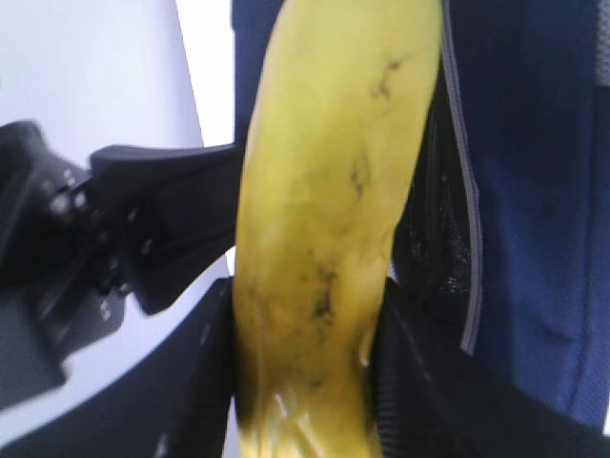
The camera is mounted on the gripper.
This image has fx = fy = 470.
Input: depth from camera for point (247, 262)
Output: 0.101 meters
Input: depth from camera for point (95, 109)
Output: 0.604 meters
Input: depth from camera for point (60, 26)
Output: 0.570 meters
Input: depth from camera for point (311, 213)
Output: 0.095 meters
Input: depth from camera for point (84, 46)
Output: 0.590 meters
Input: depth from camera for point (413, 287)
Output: 0.183 meters
